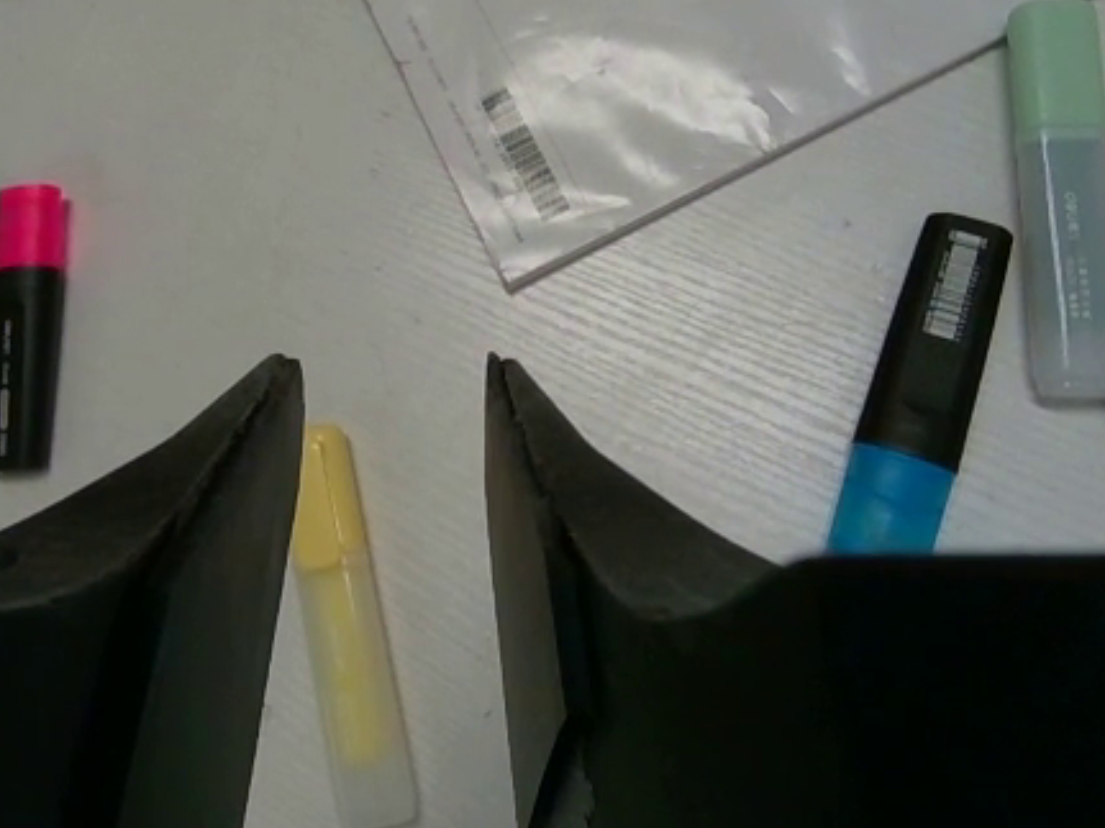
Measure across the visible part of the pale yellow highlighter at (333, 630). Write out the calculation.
True span ≈ 2.5 cm
Edge pixels: (305, 636), (383, 621)
Span in the image = √((383 - 305)² + (636 - 621)²) = 79 px
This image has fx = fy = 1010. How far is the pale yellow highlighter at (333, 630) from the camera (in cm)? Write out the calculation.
Distance from the camera = focal length · true span / span in the image = 1010 · 2.5 / 79 = 32.0 cm
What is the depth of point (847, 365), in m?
0.296
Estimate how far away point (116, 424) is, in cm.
35.4
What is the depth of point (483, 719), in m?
0.294
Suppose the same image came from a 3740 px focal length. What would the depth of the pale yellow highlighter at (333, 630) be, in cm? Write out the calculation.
Distance from the camera = focal length · true span / span in the image = 3740 · 2.5 / 79 = 118.4 cm
